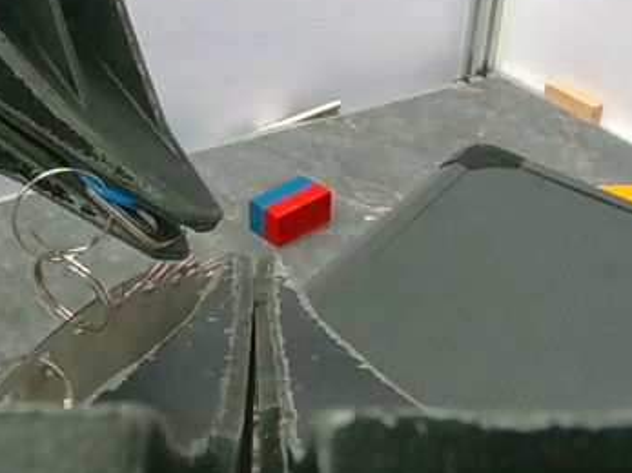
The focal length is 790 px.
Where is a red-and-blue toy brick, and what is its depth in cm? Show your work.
Pixel: (292, 208)
Edges: (251, 230), (328, 192)
Apparent size = √((328 - 251)² + (230 - 192)²) = 86 px
Real size ≈ 7.4 cm
Distance from the camera = focal length · real size / apparent size = 790 · 7.4 / 86 = 68.0 cm
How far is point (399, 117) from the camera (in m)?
0.882
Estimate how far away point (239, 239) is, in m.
0.684
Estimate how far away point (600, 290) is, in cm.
46.6
